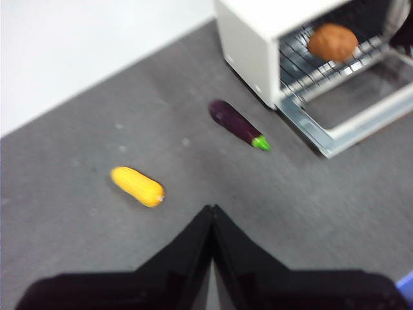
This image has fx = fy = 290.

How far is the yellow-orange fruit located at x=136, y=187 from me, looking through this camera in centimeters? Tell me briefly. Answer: 55.6 cm.
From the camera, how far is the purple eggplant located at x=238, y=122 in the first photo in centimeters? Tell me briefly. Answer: About 58.4 cm from the camera.
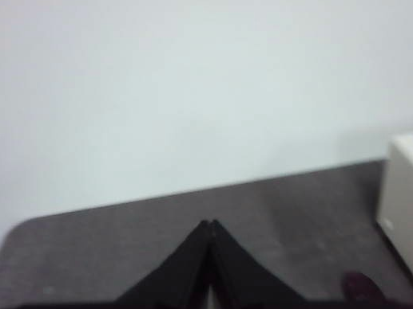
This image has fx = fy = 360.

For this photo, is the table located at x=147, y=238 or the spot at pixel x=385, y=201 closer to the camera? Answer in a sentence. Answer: The spot at pixel x=385, y=201 is closer to the camera.
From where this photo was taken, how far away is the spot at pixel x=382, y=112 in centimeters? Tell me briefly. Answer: Close to 80.1 cm.
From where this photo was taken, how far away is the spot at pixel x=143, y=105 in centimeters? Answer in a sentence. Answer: It's about 72.2 cm away.
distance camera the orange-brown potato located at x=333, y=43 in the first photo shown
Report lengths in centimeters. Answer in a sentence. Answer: It's 52.6 cm away.
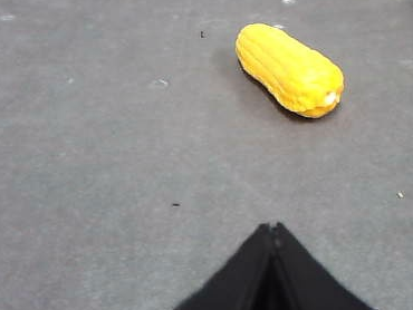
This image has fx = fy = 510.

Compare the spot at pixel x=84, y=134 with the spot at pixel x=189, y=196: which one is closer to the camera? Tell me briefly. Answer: Closer: the spot at pixel x=189, y=196
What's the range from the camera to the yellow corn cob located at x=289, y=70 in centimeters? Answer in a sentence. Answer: It's roughly 35.3 cm from the lens.
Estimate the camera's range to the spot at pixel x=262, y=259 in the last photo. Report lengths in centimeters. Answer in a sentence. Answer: It's about 10.7 cm away.
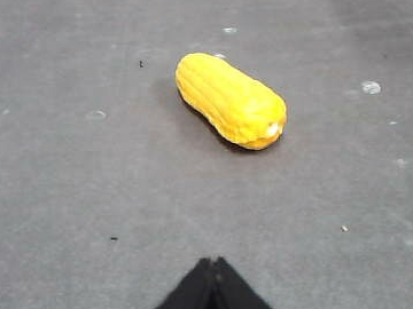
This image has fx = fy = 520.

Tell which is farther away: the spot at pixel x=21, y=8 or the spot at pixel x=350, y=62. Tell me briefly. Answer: The spot at pixel x=21, y=8, I'd say.
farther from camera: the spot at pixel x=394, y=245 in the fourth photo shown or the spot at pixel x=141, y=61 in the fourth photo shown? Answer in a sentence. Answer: That would be the spot at pixel x=141, y=61 in the fourth photo shown.
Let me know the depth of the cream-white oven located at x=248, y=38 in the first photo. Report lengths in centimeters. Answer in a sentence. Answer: Its depth is about 50.7 cm.
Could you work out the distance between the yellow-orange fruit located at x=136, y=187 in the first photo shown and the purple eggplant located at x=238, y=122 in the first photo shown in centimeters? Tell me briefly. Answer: About 23.4 cm apart.
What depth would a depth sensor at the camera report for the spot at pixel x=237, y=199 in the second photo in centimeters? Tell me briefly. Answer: Around 79.9 cm.
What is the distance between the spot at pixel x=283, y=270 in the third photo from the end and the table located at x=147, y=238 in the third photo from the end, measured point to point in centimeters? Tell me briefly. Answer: Around 27.5 cm, point to point.
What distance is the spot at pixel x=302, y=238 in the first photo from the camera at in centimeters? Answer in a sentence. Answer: Its depth is about 47.5 cm.
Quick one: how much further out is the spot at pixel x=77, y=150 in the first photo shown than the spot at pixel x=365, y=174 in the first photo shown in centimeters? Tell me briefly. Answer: Estimated 18.7 cm.
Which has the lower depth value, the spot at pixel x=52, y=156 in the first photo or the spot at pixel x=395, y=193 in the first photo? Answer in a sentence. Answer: The closer one is the spot at pixel x=395, y=193 in the first photo.
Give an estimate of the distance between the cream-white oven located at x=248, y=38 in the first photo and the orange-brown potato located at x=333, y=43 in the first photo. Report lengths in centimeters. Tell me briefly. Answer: Approximately 15.4 cm.
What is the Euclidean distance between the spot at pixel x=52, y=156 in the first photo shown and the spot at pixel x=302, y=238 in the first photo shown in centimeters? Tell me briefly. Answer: Roughly 58.7 cm in a straight line.
